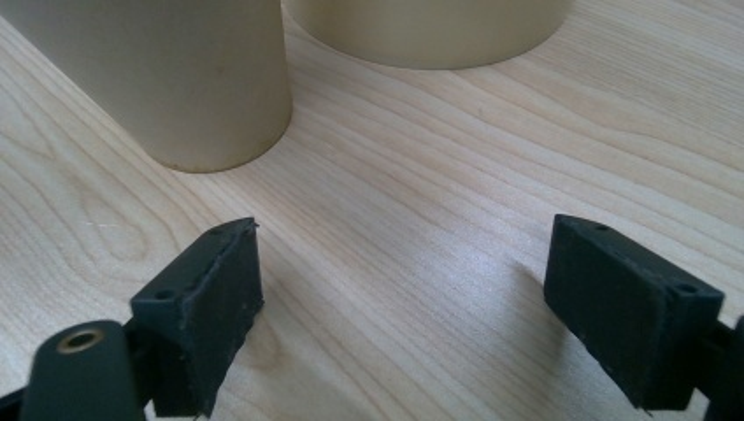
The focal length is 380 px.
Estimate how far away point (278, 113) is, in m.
0.121
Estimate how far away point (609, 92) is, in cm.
14.0
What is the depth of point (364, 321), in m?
0.099
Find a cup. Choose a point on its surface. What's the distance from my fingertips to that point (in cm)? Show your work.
Where the fingertips would meet: pixel (401, 232), depth ~ 11.2 cm
Cup: pixel (420, 34), depth ~ 13.4 cm
Ahead = object depth - fingertip depth = 13.4 - 11.2 = 2.2 cm
Right of the fingertips ~ 0.8 cm
Down from the fingertips ~ -6.8 cm
Total distance = sqrt(ahead**2 + right**2 + down**2) = sqrt(2.2**2 + 0.8**2 + (-6.8)**2) = 7.2 cm
